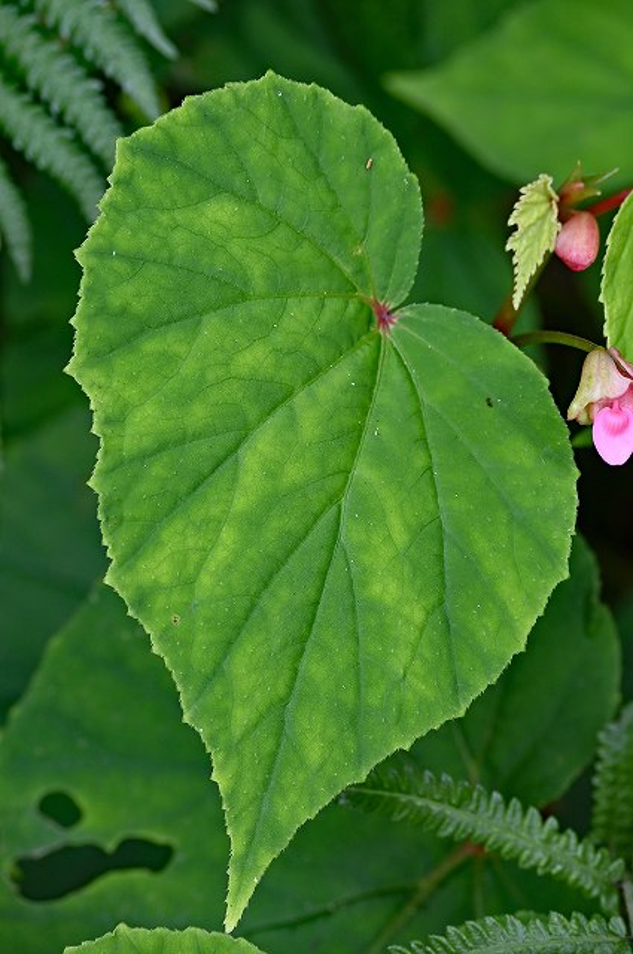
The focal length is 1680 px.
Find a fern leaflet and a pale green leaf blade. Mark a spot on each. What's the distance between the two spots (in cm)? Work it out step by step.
Fern leaflet: at (489, 826), depth ≈ 30.5 cm
Pale green leaf blade: at (306, 450), depth ≈ 27.1 cm
Gap across the image ≈ 7.5 cm
Depth gap = 30.5 − 27.1 = 3.4 cm
Total distance = √(gap across the image² + depth gap²) = √(7.5² + 3.4²) = 8.2 cm
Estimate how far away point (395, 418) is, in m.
0.277
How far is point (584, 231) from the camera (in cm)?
27.9
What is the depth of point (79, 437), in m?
0.439
